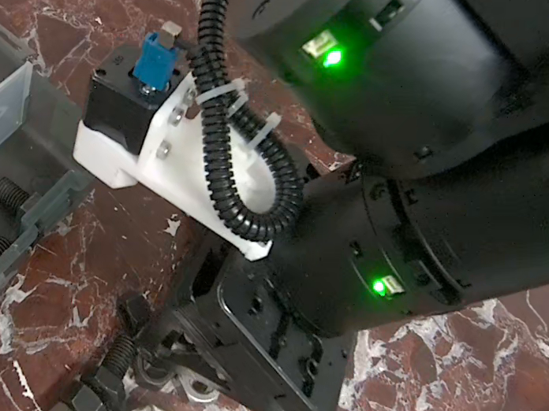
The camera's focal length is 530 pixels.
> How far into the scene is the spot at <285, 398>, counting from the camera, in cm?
21.1
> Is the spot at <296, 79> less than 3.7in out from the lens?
no
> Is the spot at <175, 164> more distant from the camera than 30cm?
no
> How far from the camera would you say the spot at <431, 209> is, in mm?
178
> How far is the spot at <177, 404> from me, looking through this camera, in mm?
288
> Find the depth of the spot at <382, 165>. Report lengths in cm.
16.0
